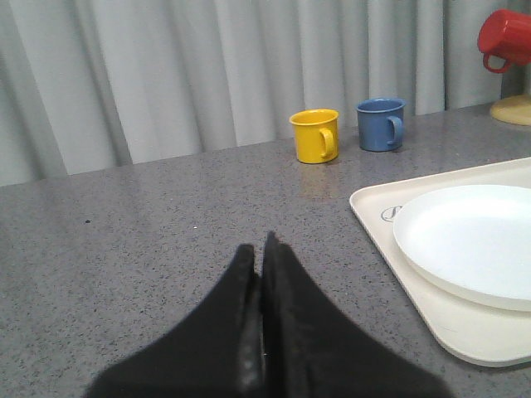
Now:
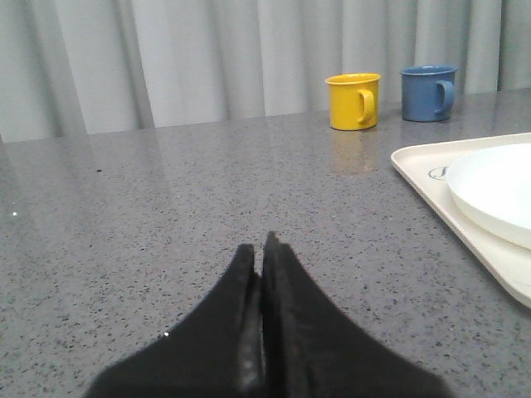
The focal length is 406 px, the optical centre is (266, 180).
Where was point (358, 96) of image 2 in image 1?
[320, 135]
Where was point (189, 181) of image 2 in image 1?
[173, 229]
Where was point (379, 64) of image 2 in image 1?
[337, 92]
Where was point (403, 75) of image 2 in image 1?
[358, 112]
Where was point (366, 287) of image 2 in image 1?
hidden
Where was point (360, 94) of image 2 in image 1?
[321, 134]
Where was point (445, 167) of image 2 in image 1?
[395, 207]
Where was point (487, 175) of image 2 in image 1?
[428, 217]
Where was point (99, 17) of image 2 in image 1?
[71, 66]
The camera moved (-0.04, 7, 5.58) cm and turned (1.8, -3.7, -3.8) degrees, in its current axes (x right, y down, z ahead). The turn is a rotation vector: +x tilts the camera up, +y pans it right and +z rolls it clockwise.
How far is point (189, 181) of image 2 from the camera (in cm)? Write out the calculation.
Match in image 1: (173, 229)
Lens distortion: small
Corrected for the turn = (173, 229) rotated by (-1.8, 3.7, 3.8) degrees = (196, 236)
Parallax in y = 236 - 181 = 55 px
Pixels from centre = 236 - 180 = 56 px
Depth = (focal length * move down - pixels from centre * move ahead) / parallax = (406 * 7 - 56 * 5.58) / 55 = (2842 - 312.48) / 55 = 2529.52 / 55 = 46.0 cm
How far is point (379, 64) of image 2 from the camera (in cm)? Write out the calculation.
Match in image 1: (337, 92)
Lens distortion: small
Corrected for the turn = (337, 92) rotated by (-1.8, 3.7, 3.8) degrees = (369, 110)
Parallax in y = 110 - 64 = 46 px
Pixels from centre = 110 - 180 = -70 px
Depth = (focal length * move down - pixels from centre * move ahead) / parallax = (406 * 7 - (-70) * 5.58) / 46 = (2842 - (-390.6)) / 46 = 3232.6 / 46 = 70.3 cm
